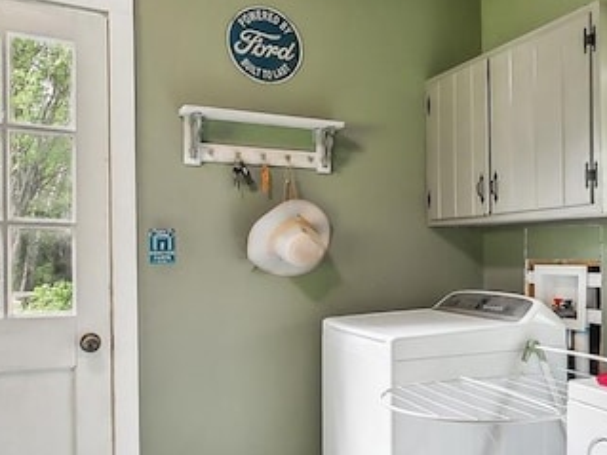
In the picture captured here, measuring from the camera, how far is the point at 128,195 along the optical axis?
92.0 inches

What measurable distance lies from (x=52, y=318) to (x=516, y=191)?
1668mm

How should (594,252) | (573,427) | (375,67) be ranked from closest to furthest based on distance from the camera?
(573,427) → (594,252) → (375,67)

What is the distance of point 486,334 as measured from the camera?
200 centimetres

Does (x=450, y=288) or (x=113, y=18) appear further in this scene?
(x=450, y=288)

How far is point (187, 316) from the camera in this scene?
2.43 meters

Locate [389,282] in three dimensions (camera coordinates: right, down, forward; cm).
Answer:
(38, 24, 273)

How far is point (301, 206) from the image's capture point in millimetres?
2455

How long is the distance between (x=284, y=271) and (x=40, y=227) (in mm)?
840

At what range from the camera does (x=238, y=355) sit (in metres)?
2.50

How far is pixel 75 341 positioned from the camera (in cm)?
230

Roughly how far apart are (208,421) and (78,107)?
1.22 meters

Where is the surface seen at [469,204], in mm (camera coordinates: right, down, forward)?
(678, -93, 2495)

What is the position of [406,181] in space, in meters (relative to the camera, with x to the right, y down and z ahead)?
(0.46, -0.20, 2.77)

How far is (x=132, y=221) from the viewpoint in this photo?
7.67 feet

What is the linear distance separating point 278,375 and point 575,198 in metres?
1.33

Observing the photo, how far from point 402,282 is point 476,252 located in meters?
0.43

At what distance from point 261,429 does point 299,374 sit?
249 mm

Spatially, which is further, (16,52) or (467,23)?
(467,23)

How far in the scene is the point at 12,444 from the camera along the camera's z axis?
2.23 m

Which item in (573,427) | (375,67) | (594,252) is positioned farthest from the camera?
(375,67)

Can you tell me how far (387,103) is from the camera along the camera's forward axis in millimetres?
2736

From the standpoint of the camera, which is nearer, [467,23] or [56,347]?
[56,347]
